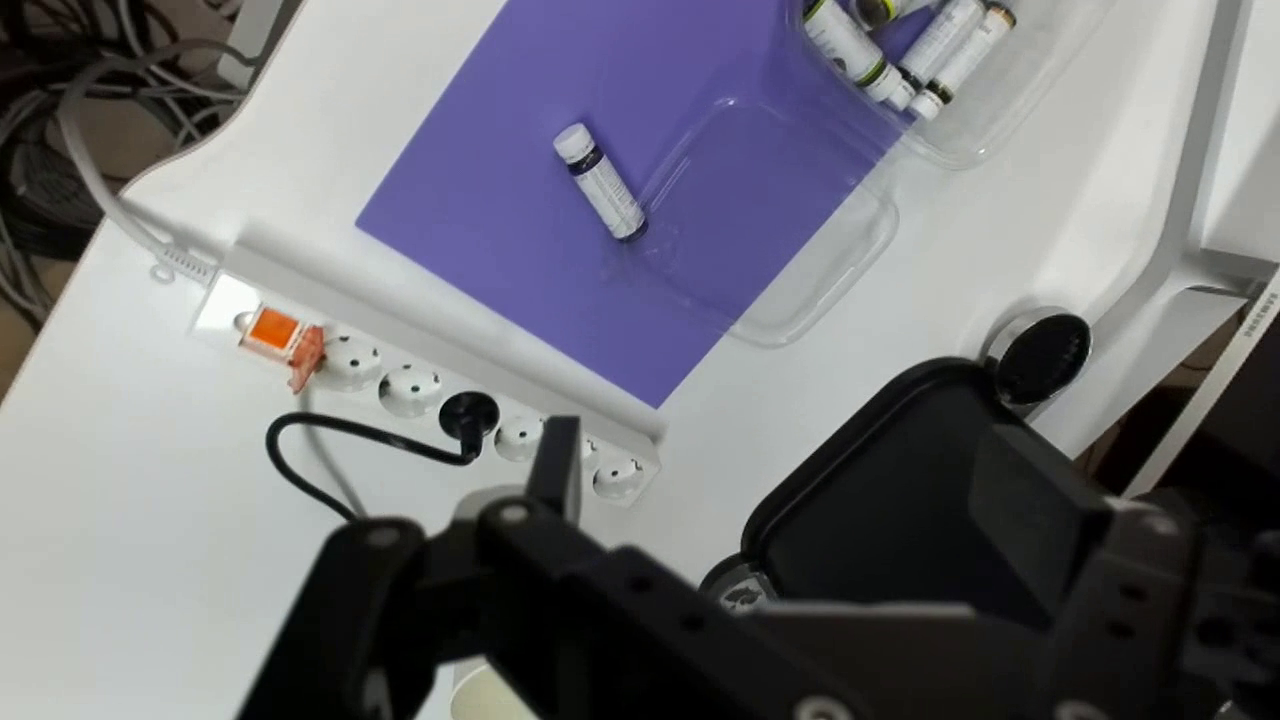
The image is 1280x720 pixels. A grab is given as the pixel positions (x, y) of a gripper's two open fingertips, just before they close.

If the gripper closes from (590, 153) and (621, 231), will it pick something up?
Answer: No

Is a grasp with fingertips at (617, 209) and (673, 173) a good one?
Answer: No

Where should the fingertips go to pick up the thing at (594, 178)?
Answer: [[570, 203], [627, 161]]

